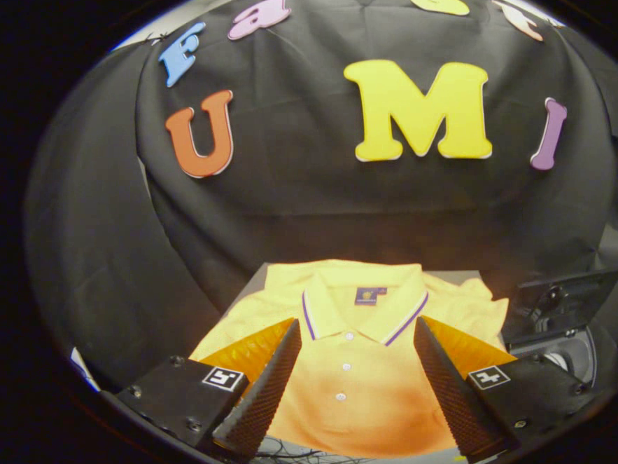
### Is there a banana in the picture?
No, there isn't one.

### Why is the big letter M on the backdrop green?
The big letter M is actually yellow, not green.

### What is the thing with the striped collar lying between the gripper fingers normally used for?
It is a polo shirt, which is worn as clothing on the upper body.

### What depth would a depth sensor at the camera report for the small dark blue tag at <368, 296>?
29.2 centimetres

